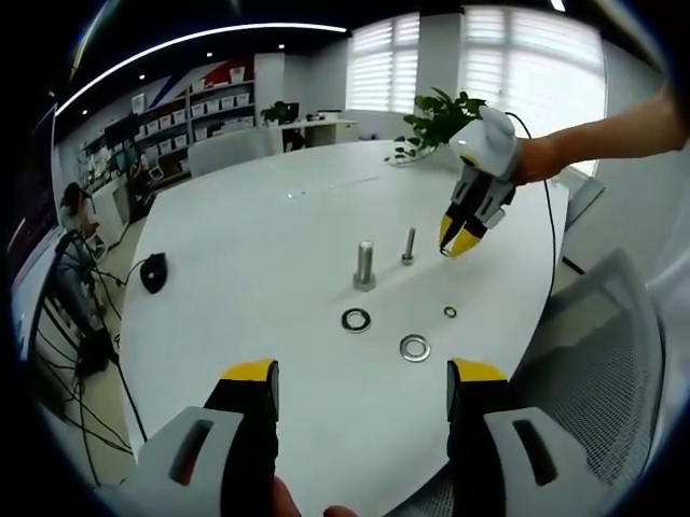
> Tell me the distance from the camera to the small washer seen at (450, 312). In metres, please.
0.282 metres.
> Depth reading at the surface at (347, 395) (metres)?
0.198 metres.
> Please tell me the depth of the white table seen at (249, 214) as seen from the camera. In metres, please.
0.485 metres.
> Estimate how far the small bolt seen at (409, 245) lies from the small washer seen at (450, 312) in the physical scene. In metres, please.
0.120 metres.
